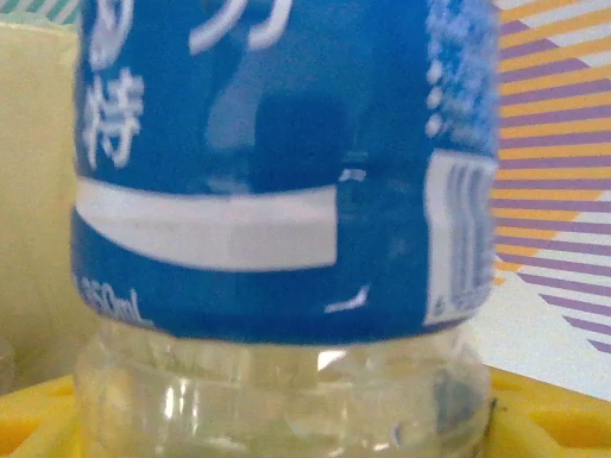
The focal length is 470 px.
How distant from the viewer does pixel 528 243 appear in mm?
208

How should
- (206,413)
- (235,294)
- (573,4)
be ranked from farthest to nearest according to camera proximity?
(573,4) > (235,294) > (206,413)

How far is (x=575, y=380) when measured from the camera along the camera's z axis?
0.216 meters

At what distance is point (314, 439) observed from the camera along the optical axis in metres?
0.044

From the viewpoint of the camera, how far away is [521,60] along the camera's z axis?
7.04 inches

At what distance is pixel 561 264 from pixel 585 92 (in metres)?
0.071

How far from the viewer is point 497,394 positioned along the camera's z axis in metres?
0.078

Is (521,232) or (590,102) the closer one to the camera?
(590,102)

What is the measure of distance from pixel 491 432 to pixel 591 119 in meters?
0.140

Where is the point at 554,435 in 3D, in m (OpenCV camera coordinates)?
(0.038, 0.031, 0.074)

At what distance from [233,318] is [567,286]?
180mm

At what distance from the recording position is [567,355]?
0.703 feet

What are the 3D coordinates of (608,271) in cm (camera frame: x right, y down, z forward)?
(11.6, 1.6, 18.7)

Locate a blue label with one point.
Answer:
(281,138)

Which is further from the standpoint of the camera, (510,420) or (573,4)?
(573,4)

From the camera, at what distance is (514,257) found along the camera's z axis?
215 millimetres

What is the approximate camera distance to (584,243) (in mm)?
189
